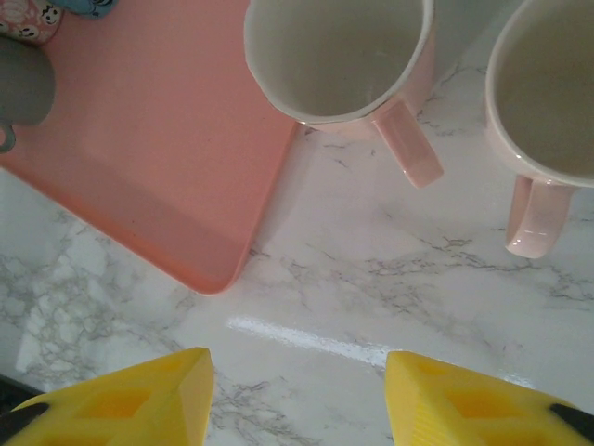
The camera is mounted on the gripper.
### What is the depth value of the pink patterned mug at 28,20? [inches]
13.4 in

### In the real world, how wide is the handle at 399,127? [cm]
1.4 cm

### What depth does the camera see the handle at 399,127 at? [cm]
15.7 cm

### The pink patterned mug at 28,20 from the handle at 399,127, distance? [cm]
38.1 cm

